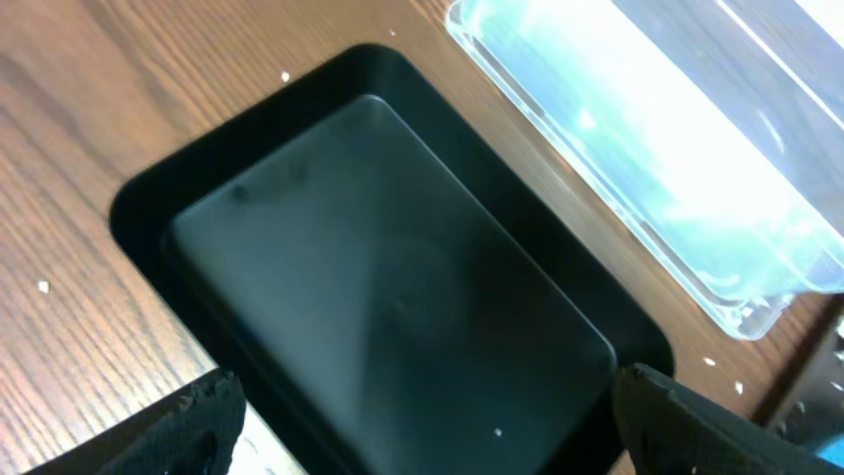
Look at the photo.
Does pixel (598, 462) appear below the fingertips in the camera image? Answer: Yes.
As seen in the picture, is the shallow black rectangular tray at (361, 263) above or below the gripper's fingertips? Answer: Above.
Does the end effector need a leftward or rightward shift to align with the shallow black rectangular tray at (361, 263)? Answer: left
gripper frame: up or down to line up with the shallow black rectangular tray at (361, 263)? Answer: Down.
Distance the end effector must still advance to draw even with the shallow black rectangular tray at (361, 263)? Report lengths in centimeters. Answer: About 15.4 cm.
